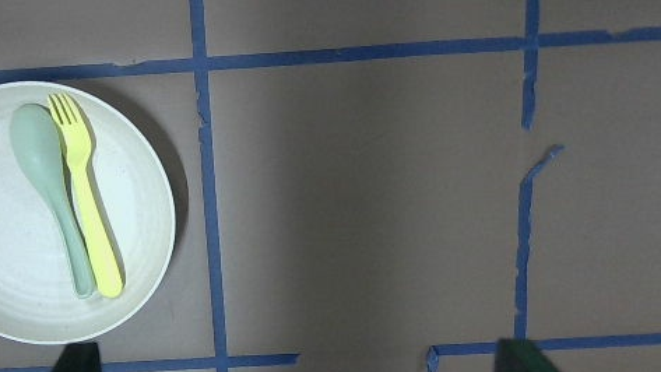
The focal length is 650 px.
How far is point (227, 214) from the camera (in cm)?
50.5
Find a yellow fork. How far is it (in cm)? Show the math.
Location: (64, 112)
Edge pixels: (62, 94), (115, 296)
Size in the image = √((115 − 62)² + (296 − 94)²) = 209 px
Actual size ≈ 15.8 cm
Depth = focal length × actual size / size in the image = 650 × 15.8 / 209 = 49.1 cm
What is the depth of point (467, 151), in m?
0.488
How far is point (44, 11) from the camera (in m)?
0.474
